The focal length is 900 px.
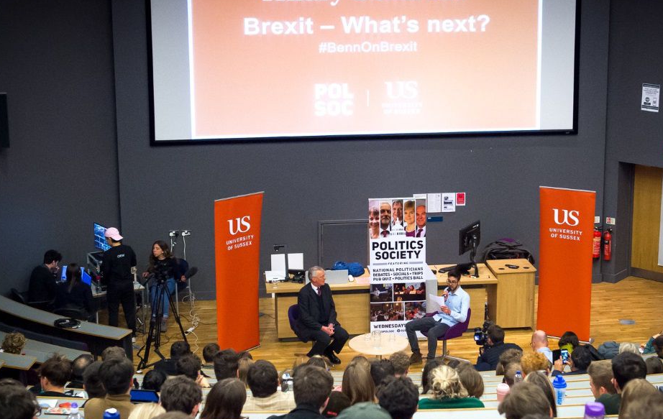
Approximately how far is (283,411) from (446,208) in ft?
21.2

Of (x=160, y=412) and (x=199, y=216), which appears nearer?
(x=160, y=412)

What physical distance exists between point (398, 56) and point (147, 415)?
8055 millimetres

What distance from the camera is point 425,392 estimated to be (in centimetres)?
619

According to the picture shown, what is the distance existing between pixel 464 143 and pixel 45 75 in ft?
17.4

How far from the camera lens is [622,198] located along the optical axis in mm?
12315

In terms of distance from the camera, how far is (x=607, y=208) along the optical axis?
12.3m

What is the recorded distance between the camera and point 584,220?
31.8ft

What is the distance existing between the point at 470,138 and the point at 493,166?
503mm

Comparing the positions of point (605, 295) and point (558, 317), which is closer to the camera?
point (558, 317)

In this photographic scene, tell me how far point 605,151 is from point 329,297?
4763mm

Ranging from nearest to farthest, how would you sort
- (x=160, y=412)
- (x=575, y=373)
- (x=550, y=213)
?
1. (x=160, y=412)
2. (x=575, y=373)
3. (x=550, y=213)

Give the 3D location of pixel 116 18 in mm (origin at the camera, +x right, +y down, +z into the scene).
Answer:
(-2688, -2389, 11380)

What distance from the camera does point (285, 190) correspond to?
39.0 ft

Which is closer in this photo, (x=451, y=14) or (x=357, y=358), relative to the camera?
(x=357, y=358)

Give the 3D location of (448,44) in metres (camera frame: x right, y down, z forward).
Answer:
(1.51, -2.13, 11.59)

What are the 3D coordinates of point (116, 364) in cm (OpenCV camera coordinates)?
(-130, 94, 550)

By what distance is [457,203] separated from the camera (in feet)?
39.6

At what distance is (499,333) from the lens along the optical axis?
835cm

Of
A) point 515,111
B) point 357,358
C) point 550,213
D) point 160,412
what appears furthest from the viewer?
point 515,111

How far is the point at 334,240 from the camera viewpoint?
1200cm

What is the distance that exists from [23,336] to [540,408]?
5465 millimetres

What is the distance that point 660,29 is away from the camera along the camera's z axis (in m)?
11.4
